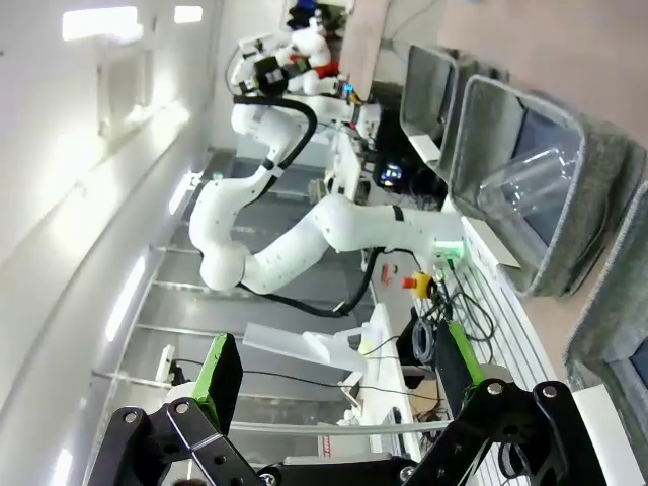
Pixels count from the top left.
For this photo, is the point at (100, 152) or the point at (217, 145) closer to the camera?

the point at (100, 152)

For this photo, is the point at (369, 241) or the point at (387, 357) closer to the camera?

the point at (369, 241)

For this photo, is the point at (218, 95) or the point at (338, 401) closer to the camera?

the point at (338, 401)

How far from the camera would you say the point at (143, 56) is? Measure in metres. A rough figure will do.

2.8 m

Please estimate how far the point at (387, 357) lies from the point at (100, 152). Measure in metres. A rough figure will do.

2.6 m

